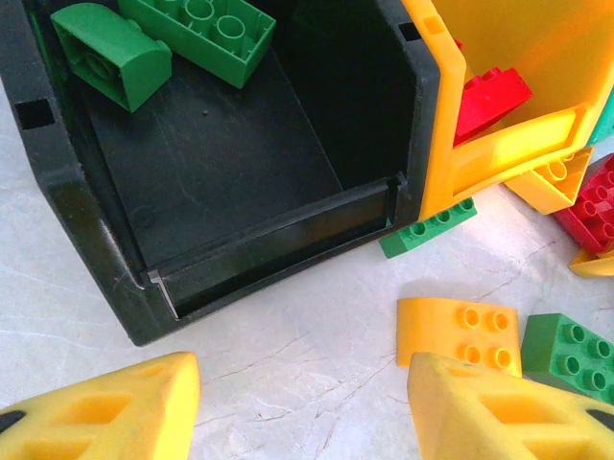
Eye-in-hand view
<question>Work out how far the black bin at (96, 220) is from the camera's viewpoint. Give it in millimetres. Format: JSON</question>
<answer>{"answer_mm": 90}</answer>
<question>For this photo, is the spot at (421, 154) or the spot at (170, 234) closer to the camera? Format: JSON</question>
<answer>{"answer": "spot at (421, 154)"}</answer>
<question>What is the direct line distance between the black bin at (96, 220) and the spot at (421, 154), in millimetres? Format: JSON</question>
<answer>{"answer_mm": 109}</answer>
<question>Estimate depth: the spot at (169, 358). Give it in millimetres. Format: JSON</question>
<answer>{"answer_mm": 84}</answer>
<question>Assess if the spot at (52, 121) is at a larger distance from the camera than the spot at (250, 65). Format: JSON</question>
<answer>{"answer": false}</answer>
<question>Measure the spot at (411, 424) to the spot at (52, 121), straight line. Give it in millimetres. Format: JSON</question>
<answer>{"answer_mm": 177}</answer>
